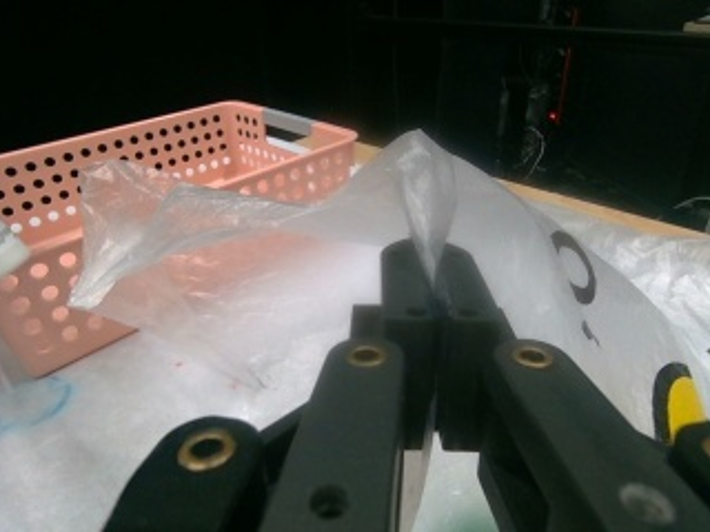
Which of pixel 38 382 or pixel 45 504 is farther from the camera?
pixel 38 382

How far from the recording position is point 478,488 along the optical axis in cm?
21.0

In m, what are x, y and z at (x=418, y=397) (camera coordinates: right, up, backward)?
(0.011, -0.023, -0.082)

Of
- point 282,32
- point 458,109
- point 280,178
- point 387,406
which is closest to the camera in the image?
point 387,406

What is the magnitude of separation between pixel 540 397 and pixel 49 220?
49.3cm

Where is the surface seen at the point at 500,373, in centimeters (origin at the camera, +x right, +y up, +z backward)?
(2.1, -1.5, -6.8)

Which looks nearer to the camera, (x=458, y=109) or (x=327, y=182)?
(x=327, y=182)

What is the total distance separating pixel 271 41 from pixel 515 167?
1089mm

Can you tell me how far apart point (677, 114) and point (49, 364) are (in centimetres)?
173.2

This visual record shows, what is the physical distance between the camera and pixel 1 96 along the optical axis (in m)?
0.815

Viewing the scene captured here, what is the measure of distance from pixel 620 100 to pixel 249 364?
173.9cm

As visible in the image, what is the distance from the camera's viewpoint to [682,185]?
1.482 m

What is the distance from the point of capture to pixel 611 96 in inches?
63.73

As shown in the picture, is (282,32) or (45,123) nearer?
(45,123)

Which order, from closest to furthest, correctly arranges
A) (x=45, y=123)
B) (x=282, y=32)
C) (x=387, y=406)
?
(x=387, y=406)
(x=45, y=123)
(x=282, y=32)

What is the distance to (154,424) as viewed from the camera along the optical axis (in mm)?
264

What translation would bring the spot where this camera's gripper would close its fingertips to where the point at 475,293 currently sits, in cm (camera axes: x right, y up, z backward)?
(0.6, 0.1, 2.5)

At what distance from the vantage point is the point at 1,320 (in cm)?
27.5

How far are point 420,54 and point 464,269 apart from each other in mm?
1427

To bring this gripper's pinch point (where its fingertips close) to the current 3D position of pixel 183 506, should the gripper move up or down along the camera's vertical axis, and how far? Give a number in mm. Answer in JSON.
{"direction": "down", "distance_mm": 18}

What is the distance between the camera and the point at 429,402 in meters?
0.083

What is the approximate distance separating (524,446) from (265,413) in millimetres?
222

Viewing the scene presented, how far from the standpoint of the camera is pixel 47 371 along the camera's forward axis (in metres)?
0.305

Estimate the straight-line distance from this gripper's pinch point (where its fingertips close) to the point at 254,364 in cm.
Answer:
20.0

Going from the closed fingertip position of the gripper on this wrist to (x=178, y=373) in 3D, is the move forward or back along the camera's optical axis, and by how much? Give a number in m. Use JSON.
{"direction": "forward", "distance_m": 0.185}

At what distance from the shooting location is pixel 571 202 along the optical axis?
0.494 m

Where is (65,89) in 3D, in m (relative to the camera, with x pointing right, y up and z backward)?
(-0.514, 0.314, -0.884)
